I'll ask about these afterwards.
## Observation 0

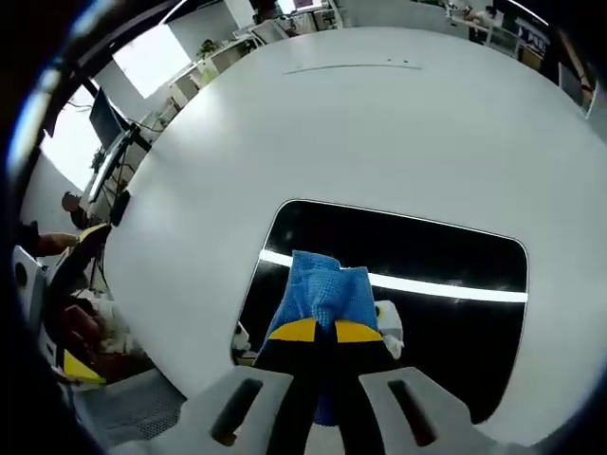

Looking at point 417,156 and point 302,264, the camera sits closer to point 302,264.
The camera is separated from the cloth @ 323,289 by four inches.
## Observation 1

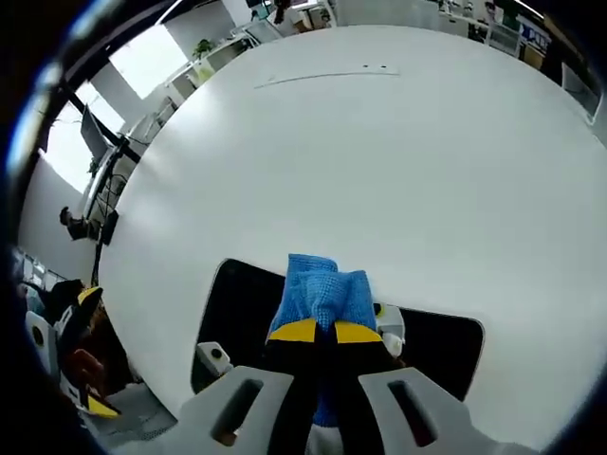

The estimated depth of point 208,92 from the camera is sixteen inches.
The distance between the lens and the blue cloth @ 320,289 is four inches.
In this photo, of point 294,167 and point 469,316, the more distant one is point 294,167.
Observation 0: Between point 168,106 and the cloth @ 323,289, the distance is one hundred ninety-six inches.
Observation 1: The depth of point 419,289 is five inches.
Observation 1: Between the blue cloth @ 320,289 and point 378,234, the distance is three inches.
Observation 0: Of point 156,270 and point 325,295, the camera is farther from point 156,270.
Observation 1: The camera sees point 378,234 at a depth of six inches.
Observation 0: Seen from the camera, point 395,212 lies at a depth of six inches.
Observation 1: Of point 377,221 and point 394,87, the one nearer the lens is point 377,221.
